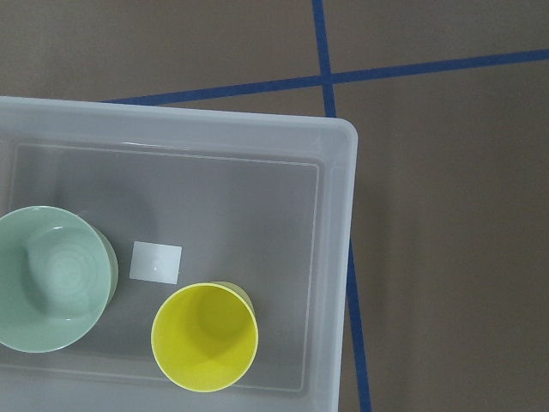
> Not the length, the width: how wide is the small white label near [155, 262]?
4.5 centimetres
